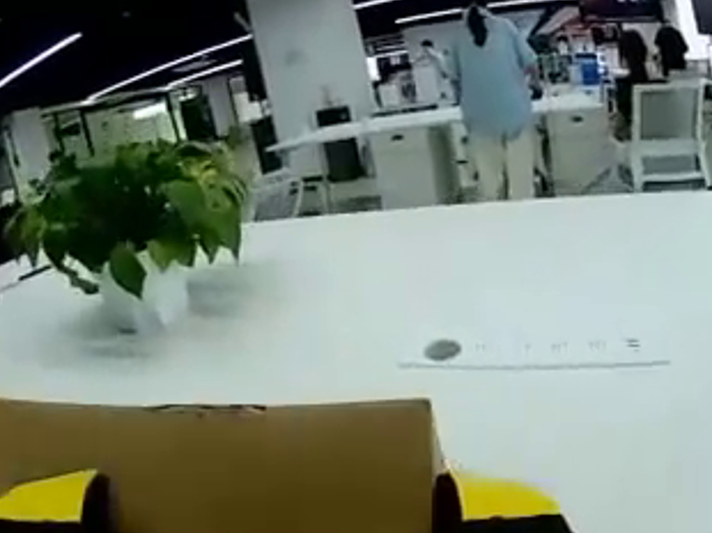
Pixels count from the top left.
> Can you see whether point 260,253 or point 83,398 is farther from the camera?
point 260,253
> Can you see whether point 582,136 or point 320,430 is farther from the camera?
point 582,136
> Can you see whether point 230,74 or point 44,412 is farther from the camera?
point 230,74
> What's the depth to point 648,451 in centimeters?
30.9 cm
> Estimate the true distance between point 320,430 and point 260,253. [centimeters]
86.2 cm
